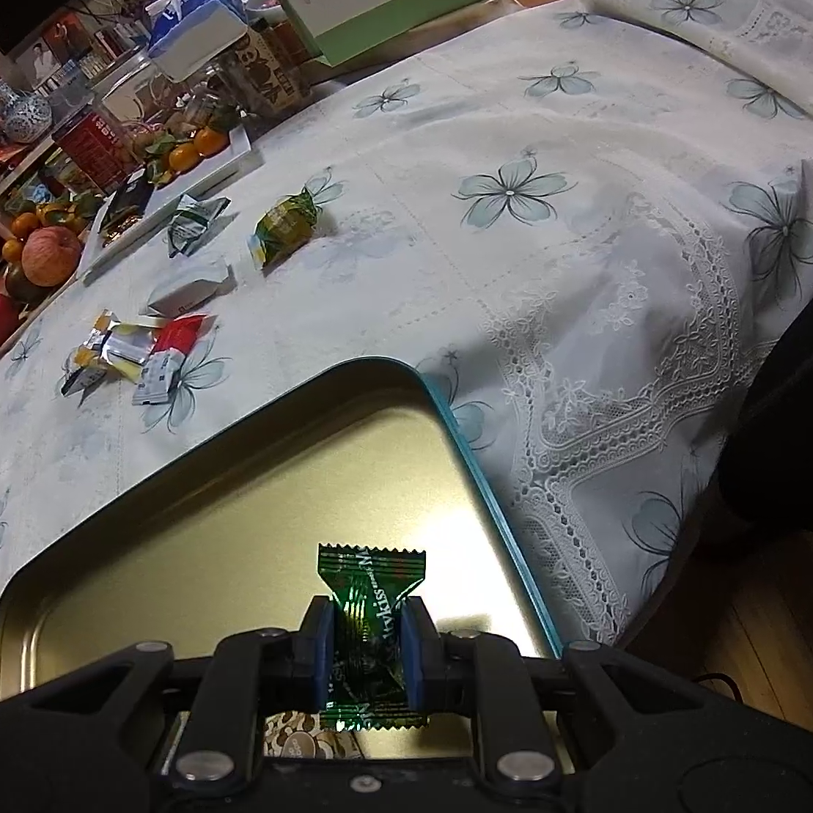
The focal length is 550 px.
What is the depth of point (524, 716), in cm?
6.7
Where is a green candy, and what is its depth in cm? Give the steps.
Position in the image: (368, 603)
Edges: (371, 548), (373, 730)
Apparent size = sqrt((373 - 371)**2 + (730 - 548)**2) = 182 px
Real size ~ 4.6 cm
Distance = focal length * real size / apparent size = 550 * 4.6 / 182 = 13.9 cm
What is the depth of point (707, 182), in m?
0.227
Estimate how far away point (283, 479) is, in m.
0.267
